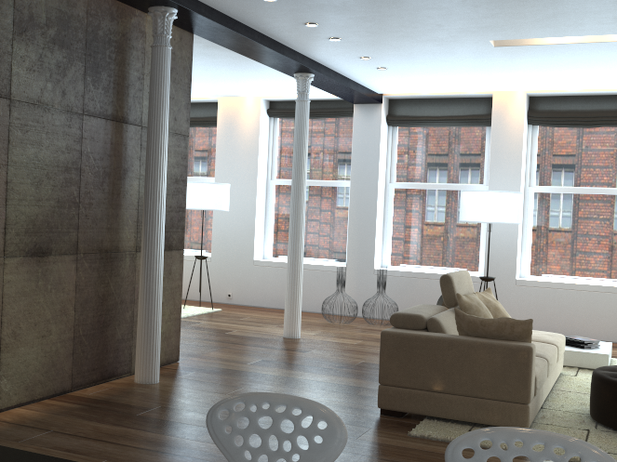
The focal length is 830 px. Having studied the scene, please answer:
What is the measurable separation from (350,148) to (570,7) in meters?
5.57

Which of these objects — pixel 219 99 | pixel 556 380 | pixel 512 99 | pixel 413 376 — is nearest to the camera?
pixel 413 376

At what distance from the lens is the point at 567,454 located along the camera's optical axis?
209 centimetres

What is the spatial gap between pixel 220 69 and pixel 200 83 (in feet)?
3.79

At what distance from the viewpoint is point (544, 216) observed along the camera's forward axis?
1072 cm

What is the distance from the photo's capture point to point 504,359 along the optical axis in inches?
214

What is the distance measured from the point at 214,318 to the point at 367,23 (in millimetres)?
4690

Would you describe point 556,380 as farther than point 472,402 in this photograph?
Yes

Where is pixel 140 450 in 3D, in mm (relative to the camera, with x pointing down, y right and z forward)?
(1227, -941, 4557)

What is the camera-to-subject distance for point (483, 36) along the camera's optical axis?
739 cm

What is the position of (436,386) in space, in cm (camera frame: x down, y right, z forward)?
(104, 85, 559)

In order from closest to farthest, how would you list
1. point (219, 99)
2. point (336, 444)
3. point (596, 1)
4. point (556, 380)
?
point (336, 444) < point (596, 1) < point (556, 380) < point (219, 99)

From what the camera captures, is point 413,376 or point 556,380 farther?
point 556,380

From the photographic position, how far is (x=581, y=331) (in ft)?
33.6

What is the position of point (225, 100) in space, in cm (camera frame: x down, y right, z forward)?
(-190, -121, 1200)

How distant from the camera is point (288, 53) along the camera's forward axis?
8.12 metres

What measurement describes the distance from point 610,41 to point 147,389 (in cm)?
497

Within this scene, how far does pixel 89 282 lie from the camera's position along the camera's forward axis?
598cm

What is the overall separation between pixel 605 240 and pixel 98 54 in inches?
277

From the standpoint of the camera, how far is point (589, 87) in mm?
9925

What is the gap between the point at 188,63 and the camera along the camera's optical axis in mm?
7155

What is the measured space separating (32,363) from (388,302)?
6.40m

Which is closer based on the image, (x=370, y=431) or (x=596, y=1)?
(x=370, y=431)
